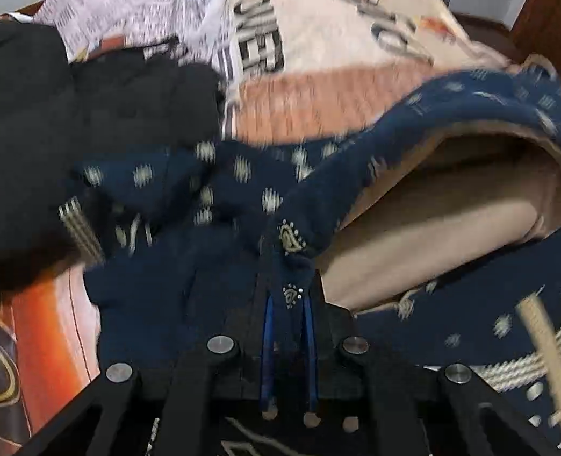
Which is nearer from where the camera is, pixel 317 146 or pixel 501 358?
pixel 501 358

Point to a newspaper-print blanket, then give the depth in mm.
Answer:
[289,29], 266 mm

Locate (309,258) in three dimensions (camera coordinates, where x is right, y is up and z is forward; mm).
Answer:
(11, -11, 122)

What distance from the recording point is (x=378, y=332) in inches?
5.47

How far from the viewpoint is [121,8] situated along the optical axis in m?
0.32

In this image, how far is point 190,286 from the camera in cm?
16.6

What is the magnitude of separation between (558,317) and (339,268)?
0.452 feet

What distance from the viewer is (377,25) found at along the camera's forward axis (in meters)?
0.26

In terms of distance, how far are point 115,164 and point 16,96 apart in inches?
6.42

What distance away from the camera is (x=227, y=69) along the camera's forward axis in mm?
274

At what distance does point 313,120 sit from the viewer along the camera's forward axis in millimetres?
234

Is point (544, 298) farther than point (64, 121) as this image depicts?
No

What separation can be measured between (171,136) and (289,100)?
10.5 centimetres

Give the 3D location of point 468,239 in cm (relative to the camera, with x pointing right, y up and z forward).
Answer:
(8.9, -0.7, 13.8)

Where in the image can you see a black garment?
(21, 132)

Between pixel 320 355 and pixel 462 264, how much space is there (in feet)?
0.38

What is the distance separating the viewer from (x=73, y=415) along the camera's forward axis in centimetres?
5.2

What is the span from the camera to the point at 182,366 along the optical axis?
7.0 centimetres

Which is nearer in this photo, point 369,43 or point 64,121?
point 64,121
